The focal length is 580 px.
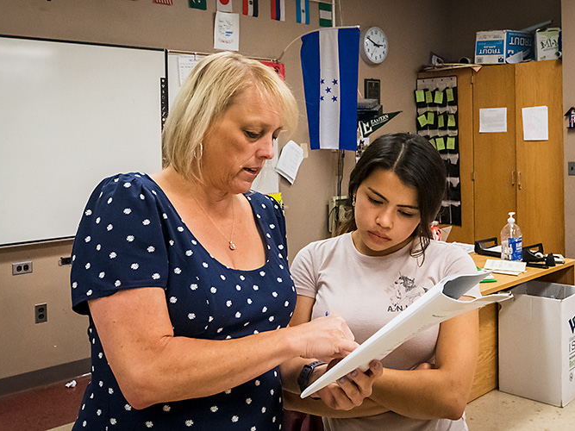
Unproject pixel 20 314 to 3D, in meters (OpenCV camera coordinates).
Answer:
(-1.66, 0.61, 3.64)

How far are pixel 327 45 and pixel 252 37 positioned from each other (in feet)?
1.99

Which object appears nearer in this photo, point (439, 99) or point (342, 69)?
point (342, 69)

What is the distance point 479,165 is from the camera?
5.69 meters

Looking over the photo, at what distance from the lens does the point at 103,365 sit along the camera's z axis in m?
1.04

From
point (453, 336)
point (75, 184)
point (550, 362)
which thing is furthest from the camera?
point (75, 184)

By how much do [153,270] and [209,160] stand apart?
0.82ft

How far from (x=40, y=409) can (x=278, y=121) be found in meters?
2.93

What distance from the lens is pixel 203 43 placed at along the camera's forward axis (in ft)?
14.3

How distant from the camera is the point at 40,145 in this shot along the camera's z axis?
11.8ft

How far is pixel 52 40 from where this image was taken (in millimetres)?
3614

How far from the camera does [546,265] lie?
11.1ft

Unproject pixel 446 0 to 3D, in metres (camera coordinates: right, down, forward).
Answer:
(1.71, -2.32, 6.23)

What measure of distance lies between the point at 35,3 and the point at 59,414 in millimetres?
2438

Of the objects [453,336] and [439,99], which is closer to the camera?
[453,336]

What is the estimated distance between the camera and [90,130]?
378 cm

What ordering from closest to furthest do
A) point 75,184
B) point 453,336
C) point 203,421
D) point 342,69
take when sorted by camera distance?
point 203,421 < point 453,336 < point 75,184 < point 342,69

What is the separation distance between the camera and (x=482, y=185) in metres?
5.69

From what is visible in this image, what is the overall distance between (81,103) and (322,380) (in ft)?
10.6

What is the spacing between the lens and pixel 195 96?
1068 millimetres

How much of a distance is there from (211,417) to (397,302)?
0.63 meters

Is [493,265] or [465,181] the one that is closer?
[493,265]

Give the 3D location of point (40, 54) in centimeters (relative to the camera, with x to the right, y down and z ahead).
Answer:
(-151, -98, 357)
